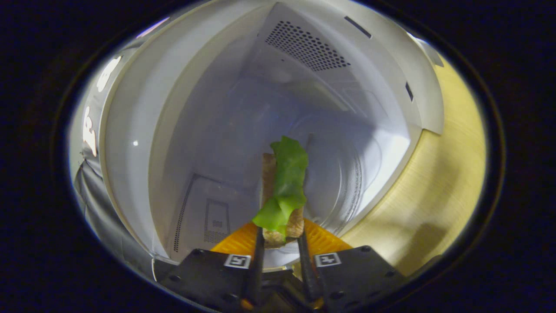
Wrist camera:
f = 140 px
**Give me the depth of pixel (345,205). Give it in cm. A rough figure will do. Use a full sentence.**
The distance from the camera to pixel (345,205) is 14 cm.

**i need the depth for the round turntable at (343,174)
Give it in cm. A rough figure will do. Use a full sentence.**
The depth of the round turntable at (343,174) is 16 cm.

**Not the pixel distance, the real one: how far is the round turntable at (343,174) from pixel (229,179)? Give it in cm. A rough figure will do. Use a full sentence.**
The distance from the round turntable at (343,174) to pixel (229,179) is 24 cm.

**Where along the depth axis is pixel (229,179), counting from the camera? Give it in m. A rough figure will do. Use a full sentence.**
The z-distance from the camera to pixel (229,179) is 0.30 m.

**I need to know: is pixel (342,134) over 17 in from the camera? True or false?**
false

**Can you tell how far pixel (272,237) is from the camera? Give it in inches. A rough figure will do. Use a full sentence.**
Measured from the camera, pixel (272,237) is 3 in away.

